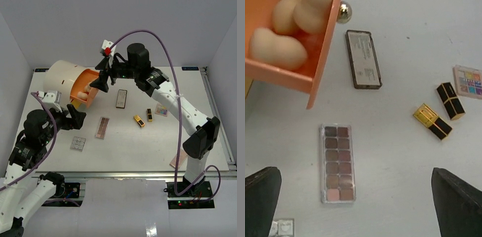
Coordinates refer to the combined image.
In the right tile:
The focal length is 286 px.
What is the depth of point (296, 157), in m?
0.443
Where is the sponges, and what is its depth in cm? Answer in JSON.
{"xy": [297, 9], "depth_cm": 27.1}
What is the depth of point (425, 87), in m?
0.578
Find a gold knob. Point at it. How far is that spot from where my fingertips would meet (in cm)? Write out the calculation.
Where the fingertips would meet: at (354, 173), depth ≈ 14.9 cm
Gold knob: at (345, 12), depth ≈ 30.5 cm
Ahead = object depth − fingertip depth = 30.5 − 14.9 = 15.6 cm
Right of the fingertips ≈ -1.6 cm
Down from the fingertips ≈ -15.6 cm
Straight-line distance = √(ahead² + right² + down²) = √(15.6² + (-1.6)² + (-15.6)²) = 22.1 cm
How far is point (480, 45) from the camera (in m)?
0.682
